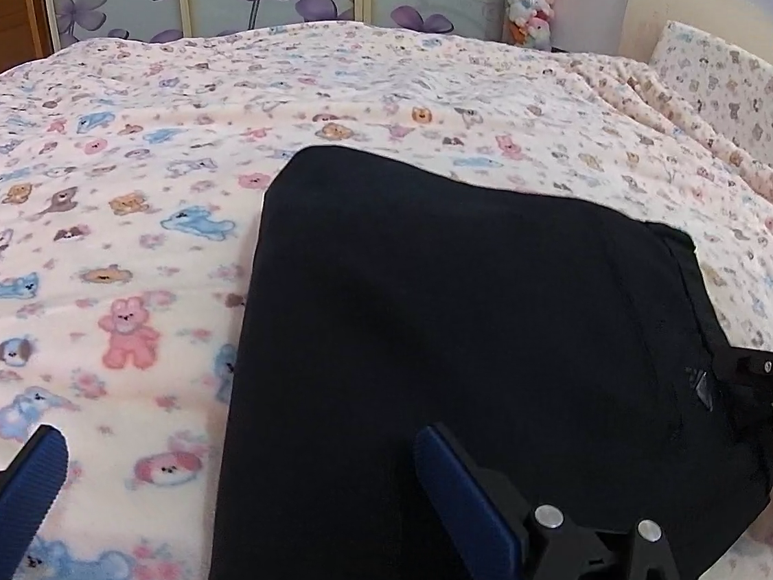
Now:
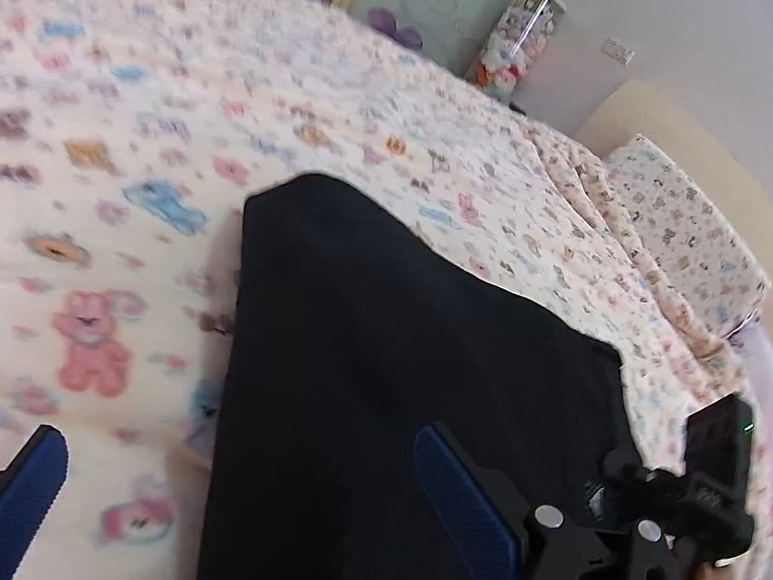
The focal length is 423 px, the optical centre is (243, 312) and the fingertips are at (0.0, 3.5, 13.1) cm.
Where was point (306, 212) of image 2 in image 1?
[304, 183]
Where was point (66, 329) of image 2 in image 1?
[108, 326]
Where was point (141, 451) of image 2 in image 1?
[171, 408]
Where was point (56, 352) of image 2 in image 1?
[100, 344]
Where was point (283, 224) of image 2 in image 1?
[283, 200]
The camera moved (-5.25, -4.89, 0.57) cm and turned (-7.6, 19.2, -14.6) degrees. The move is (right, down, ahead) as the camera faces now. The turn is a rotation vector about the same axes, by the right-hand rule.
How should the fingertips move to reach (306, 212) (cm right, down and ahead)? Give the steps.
In image 1: (304, 183)
Lens distortion: small
Corrected for the turn = (304, 183) rotated by (7.6, -19.2, 14.6) degrees = (201, 122)
Shift in x = 201 - 306 = -105 px
Pixels from centre = 201 - 243 = -42 px
Depth = (focal length * move right - pixels from centre * move ahead) / shift = (423 * (-5.25) - (-42) * 0.57) / (-105) = (-2220.75 - (-23.94)) / (-105) = -2196.81 / (-105) = 20.9 cm
Right of the camera: about 3.2 cm
Down from the camera: about -5.1 cm
From the fingertips = (right, down, depth) - fingertips = (3.2, -5.1, 20.9) - (0.0, 3.5, 13.1) = (3.2, -8.6, 7.8) cm
Is that point where the fingertips would close? no
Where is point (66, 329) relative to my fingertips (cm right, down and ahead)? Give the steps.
In image 1: (108, 326)
Lens distortion: small
Corrected for the turn = (108, 326) rotated by (7.6, -19.2, 14.6) degrees = (-67, 205)
Shift in x = -67 - 66 = -133 px
Pixels from centre = -67 - 243 = -310 px
Depth = (focal length * move right - pixels from centre * move ahead) / shift = (423 * (-5.25) - (-310) * 0.57) / (-133) = (-2220.75 - (-176.7)) / (-133) = -2044.05 / (-133) = 15.4 cm
Right of the camera: about -6.8 cm
Down from the camera: about 0.7 cm
From the fingertips = (right, down, depth) - fingertips = (-6.8, 0.7, 15.4) - (0.0, 3.5, 13.1) = (-6.8, -2.8, 2.3) cm
Is that point where the fingertips would close? no
